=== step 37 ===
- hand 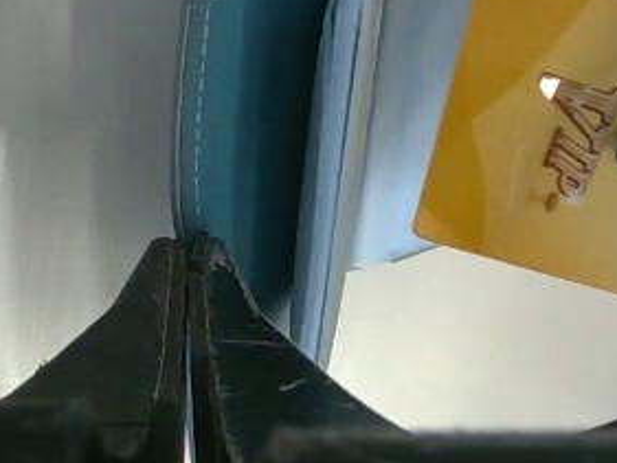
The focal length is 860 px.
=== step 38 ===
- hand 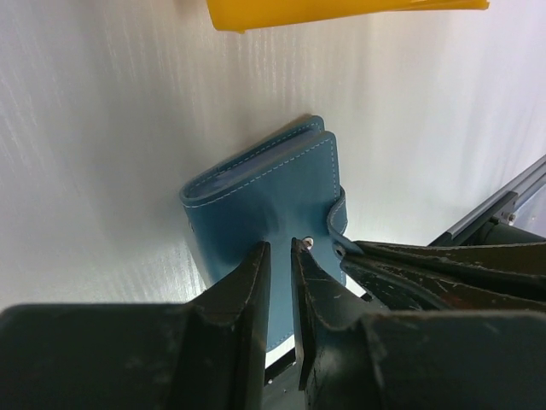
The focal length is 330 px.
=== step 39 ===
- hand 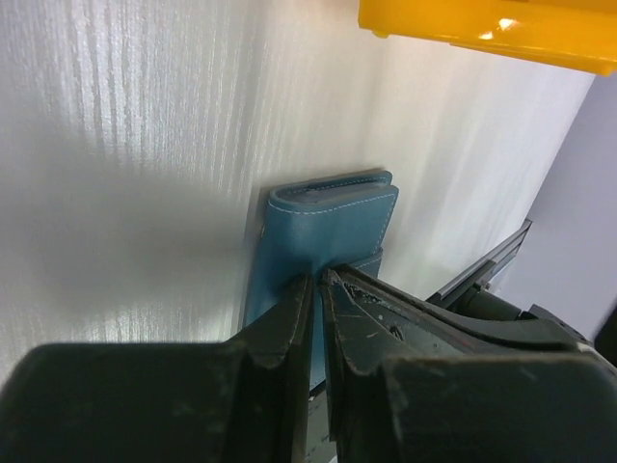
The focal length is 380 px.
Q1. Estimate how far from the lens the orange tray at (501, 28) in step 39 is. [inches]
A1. 3.5 inches, roughly.

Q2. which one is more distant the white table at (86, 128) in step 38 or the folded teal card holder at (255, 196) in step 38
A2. That would be the folded teal card holder.

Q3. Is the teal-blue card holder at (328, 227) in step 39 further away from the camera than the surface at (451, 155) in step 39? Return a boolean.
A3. false

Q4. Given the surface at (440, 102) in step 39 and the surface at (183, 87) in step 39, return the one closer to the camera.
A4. The surface at (183, 87) in step 39 is closest.

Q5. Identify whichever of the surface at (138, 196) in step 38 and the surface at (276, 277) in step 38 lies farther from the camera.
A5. I think the surface at (276, 277) in step 38.

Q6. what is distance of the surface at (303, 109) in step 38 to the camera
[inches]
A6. Somewhere near 6.1 inches.

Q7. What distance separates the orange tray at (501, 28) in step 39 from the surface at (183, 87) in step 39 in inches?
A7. My estimate is 3.1 inches.

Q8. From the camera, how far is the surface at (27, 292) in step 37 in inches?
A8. Around 7.0 inches.

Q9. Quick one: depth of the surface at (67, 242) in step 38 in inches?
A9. Looks like 4.3 inches.

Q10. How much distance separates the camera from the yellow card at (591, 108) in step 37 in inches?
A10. 6.9 inches or so.

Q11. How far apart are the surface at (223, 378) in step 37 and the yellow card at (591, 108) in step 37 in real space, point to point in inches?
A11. It's about 4.5 inches.

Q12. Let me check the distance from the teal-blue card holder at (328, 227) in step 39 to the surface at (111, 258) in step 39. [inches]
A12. Estimated: 3.0 inches.

